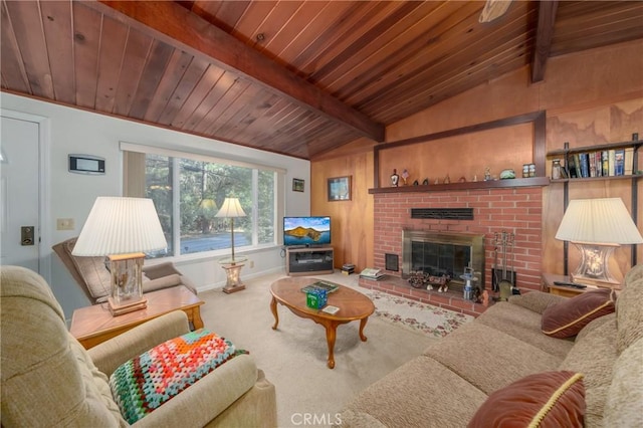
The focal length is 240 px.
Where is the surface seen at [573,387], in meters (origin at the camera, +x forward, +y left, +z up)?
(0.62, -0.66, -0.45)

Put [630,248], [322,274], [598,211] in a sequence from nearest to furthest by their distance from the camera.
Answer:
[598,211]
[630,248]
[322,274]

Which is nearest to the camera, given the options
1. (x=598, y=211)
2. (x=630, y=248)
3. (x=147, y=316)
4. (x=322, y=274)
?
(x=147, y=316)

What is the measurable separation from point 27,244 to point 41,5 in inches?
78.1

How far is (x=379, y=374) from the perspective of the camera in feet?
5.53

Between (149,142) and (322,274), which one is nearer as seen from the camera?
(149,142)

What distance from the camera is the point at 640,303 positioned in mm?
844

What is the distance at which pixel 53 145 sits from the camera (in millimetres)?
2268

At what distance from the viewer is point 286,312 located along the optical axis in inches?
103

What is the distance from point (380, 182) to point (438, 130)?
43.2 inches

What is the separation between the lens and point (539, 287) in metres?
2.54

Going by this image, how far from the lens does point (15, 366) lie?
43cm

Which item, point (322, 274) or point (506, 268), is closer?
point (506, 268)

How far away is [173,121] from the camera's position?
2.89m

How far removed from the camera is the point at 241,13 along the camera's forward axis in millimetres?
1651

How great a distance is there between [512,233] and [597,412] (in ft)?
8.63

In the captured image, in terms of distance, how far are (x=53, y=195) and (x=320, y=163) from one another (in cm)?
364

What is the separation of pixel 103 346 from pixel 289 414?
3.36 feet

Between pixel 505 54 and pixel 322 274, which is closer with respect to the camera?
pixel 505 54

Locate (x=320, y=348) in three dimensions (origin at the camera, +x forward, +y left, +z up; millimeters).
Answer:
(1988, 4, -1124)

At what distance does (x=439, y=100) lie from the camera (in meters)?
3.25

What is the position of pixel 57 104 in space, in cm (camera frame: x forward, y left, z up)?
(228, 253, 105)

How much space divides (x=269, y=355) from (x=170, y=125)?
291cm
